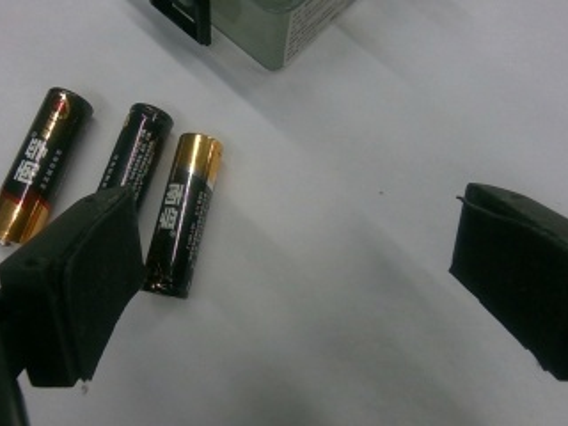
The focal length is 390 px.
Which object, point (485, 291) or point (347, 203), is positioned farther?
point (347, 203)

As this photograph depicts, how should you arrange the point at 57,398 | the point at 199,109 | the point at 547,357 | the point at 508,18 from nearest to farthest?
1. the point at 547,357
2. the point at 57,398
3. the point at 199,109
4. the point at 508,18

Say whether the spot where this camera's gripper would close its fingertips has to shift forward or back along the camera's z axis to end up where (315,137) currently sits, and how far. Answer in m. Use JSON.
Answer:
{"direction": "forward", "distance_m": 0.020}

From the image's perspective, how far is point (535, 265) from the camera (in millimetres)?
74

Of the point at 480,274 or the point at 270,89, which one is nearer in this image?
the point at 480,274

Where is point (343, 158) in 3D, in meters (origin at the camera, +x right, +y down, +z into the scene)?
(0.020, -0.018, 0.132)

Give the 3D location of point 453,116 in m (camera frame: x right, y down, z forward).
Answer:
(0.061, -0.035, 0.140)

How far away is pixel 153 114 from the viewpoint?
0.116 m

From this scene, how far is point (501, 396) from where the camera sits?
114 millimetres

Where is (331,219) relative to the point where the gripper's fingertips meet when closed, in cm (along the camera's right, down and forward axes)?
(1.1, -0.7, 1.3)

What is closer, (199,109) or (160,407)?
(160,407)

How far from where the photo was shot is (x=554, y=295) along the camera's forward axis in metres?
0.070

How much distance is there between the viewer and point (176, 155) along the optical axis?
11.5 centimetres

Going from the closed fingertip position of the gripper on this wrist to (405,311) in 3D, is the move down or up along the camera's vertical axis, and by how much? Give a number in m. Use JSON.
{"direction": "down", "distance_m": 0.022}

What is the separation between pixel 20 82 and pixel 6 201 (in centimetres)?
4.9

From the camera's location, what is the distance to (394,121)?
13.7 centimetres

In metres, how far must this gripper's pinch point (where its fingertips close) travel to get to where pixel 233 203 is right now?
0.026

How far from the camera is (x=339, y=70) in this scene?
0.463 ft

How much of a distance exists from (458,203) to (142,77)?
0.383ft

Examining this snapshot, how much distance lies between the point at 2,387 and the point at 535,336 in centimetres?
8.8

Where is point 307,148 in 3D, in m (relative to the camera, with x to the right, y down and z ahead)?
(0.008, -0.022, 0.132)

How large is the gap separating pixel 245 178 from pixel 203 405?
0.069 meters

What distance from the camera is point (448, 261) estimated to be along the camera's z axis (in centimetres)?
12.5

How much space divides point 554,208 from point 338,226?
7.5cm

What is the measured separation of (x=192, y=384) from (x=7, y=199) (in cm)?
7.4

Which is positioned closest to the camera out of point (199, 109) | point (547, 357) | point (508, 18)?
point (547, 357)

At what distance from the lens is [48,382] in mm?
63
